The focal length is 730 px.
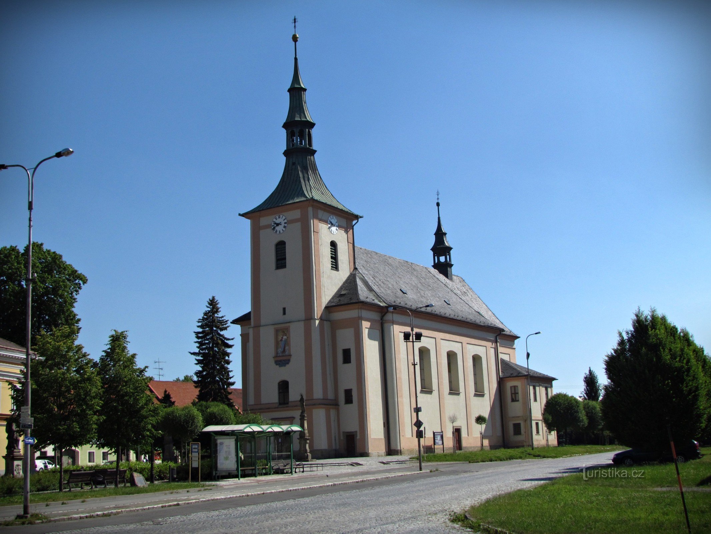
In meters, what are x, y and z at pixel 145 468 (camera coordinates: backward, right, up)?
(-34.22, -9.88, -9.48)

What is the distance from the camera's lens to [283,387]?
45.1m

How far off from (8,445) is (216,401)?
21.2 metres

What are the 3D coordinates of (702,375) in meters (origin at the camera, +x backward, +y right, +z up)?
(-27.52, 13.16, -4.10)

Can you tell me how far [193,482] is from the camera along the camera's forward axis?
90.2 feet

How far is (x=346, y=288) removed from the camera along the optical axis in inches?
1844

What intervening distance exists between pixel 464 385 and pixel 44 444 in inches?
1333

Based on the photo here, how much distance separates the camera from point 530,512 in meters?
14.0

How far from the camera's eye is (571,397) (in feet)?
192

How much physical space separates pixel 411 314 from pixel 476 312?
78.6 feet

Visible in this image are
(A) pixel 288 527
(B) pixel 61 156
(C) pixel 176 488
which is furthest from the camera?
(C) pixel 176 488

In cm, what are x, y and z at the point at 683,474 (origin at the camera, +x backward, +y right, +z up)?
(-2102, 950, -600)

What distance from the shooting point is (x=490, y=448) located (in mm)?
55938

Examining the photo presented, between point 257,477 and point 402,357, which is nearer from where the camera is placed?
point 257,477

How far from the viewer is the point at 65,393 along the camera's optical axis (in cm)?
2634

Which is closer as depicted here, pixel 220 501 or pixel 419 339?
pixel 220 501

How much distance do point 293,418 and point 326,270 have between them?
942 cm

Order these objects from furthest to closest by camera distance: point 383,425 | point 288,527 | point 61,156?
point 383,425
point 61,156
point 288,527

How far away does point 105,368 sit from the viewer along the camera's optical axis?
94.1 ft

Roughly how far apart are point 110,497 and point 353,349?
2359 centimetres

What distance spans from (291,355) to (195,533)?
3198 centimetres

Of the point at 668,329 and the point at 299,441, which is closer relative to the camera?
the point at 668,329

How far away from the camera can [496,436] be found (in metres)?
57.4
